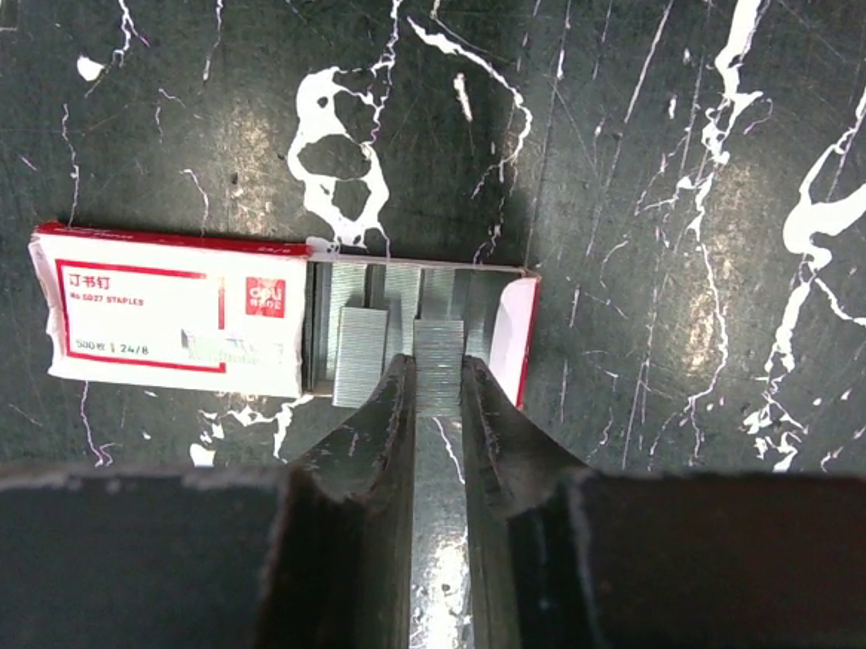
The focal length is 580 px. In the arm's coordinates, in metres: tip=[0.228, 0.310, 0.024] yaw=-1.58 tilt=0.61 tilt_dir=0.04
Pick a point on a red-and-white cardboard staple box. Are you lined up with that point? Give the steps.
Red-and-white cardboard staple box: pixel (168, 328)
Where the gripper would land if lowered vertically: (444, 366)
Error right in the picture ≈ -0.070 m
Error up in the picture ≈ 0.012 m
Picture right, in the arm's axes = (cos(yaw), sin(yaw)) = (cos(-1.58), sin(-1.58)) = (-0.009, -1.000)
Picture up, in the arm's axes = (-sin(yaw), cos(yaw)) = (1.000, -0.009)
Move = error right × picture right + error up × picture up = -0.070 × (-0.009, -1.000) + 0.012 × (1.000, -0.009) = (0.013, 0.070) m
Goal = tip + move = (0.228, 0.310) + (0.013, 0.070) = (0.241, 0.380) m
Distance to move = √(0.013² + 0.070²) = 0.071 m
Lined up (within 0.02 m)? 0.071 ≥ 0.02, so no
